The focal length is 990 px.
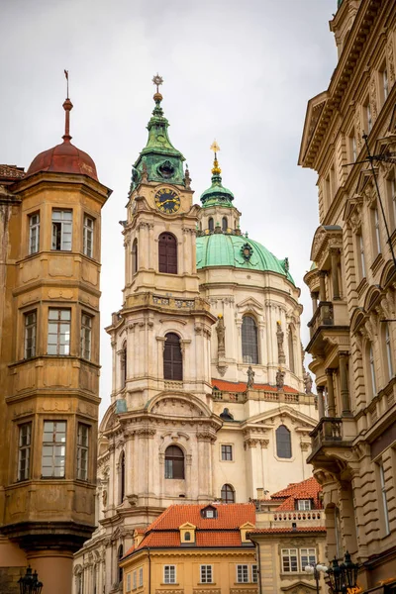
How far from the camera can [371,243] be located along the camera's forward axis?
2839 cm

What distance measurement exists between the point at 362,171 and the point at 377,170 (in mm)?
1244

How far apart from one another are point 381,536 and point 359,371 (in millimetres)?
4998

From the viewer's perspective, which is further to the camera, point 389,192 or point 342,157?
point 342,157

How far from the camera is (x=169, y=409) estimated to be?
70438mm

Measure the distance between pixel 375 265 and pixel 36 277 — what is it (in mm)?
10068

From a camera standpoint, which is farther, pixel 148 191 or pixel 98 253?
pixel 148 191

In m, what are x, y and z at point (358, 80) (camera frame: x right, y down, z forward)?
(4.91, -6.60, 30.08)

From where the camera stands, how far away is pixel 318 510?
176 feet

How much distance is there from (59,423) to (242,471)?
47.1 meters

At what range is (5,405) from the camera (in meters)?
28.8

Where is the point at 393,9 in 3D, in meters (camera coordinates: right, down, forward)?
(5.21, -7.66, 26.23)

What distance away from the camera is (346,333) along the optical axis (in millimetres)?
30766

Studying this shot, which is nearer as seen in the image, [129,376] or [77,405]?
[77,405]

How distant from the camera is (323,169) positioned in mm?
35531

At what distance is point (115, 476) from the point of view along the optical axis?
71.9 metres

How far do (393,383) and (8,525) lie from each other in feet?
36.3

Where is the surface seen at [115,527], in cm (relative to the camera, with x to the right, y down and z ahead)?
(-593, 1651, 7069)

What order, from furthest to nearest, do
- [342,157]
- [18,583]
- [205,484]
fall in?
[205,484], [342,157], [18,583]

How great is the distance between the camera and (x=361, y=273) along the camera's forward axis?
3014cm

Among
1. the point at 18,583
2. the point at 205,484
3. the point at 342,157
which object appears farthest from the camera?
the point at 205,484

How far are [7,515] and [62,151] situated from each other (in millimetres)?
11428

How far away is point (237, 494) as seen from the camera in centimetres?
7275
